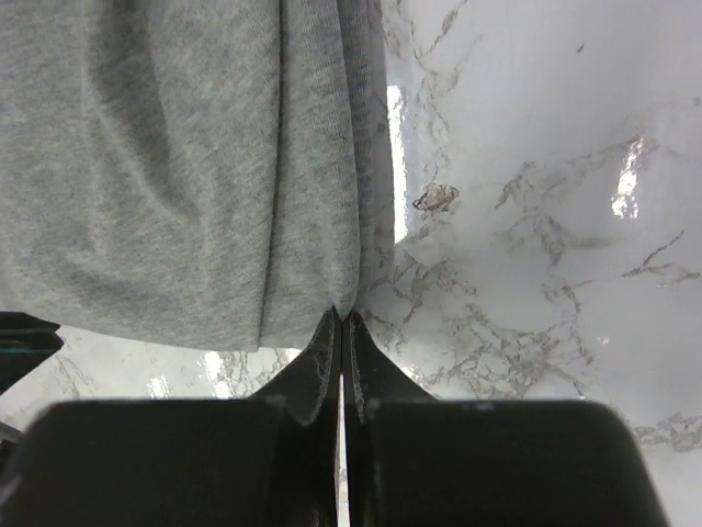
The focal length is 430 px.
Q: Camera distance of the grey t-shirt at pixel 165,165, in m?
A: Approximately 0.14 meters.
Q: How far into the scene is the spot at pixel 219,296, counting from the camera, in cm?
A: 16 centimeters from the camera.
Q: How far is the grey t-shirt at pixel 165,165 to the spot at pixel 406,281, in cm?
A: approx 9 centimeters
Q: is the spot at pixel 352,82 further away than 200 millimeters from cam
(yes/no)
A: no
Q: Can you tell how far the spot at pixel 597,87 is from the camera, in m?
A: Roughly 0.10 meters from the viewpoint.
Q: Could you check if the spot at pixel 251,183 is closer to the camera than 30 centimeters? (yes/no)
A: yes
